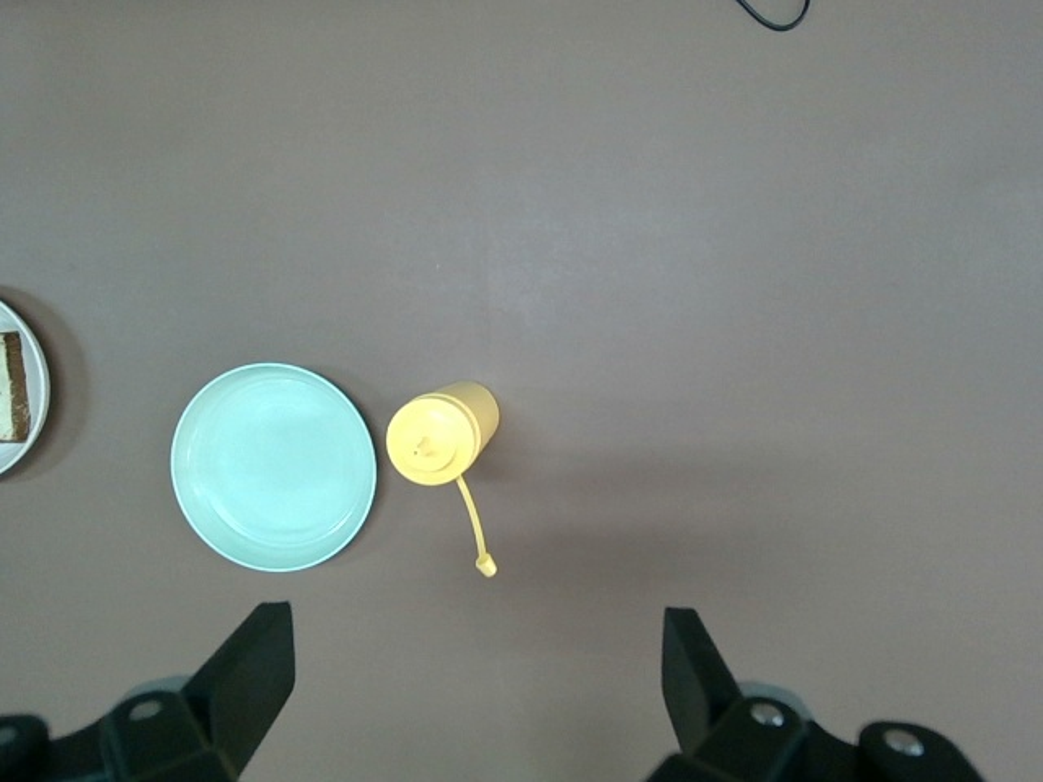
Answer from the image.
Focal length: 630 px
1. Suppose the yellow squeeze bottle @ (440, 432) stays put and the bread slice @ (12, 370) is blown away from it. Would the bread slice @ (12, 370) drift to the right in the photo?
no
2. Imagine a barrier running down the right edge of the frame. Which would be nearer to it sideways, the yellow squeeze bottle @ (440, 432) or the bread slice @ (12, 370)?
the yellow squeeze bottle
